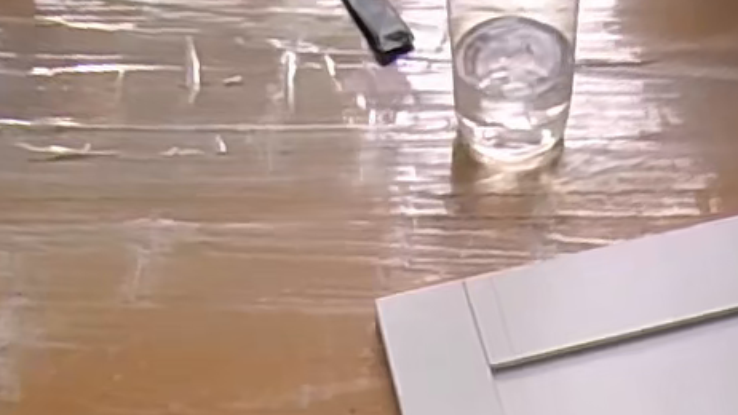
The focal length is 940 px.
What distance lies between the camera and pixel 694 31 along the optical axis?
0.502m

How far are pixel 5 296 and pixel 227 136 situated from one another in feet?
0.421

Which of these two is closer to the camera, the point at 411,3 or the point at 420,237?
the point at 420,237

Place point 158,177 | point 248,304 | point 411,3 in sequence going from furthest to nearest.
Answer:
point 411,3 → point 158,177 → point 248,304

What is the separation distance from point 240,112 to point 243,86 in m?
0.016

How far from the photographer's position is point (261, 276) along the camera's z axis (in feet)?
1.401

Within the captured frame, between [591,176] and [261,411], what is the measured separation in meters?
0.192

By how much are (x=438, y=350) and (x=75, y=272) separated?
0.571ft

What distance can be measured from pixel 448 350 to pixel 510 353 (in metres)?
0.026

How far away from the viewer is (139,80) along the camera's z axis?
0.505 m

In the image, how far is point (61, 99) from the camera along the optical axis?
19.71 inches

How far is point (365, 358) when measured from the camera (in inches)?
15.74

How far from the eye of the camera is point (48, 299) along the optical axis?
43.2 cm

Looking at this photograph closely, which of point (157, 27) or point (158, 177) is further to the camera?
point (157, 27)

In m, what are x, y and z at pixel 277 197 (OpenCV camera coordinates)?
(-0.044, -0.005, 0.454)

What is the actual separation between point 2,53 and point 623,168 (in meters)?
0.335

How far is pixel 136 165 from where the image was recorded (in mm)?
475

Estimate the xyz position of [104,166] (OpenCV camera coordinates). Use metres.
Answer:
(-0.131, -0.020, 0.476)

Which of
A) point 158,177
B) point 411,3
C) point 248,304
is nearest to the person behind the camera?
point 248,304

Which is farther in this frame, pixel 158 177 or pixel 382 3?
pixel 382 3

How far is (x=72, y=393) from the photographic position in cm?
40.3

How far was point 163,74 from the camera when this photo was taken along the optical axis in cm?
50.6

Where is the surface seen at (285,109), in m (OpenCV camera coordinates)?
(-0.043, -0.050, 0.486)
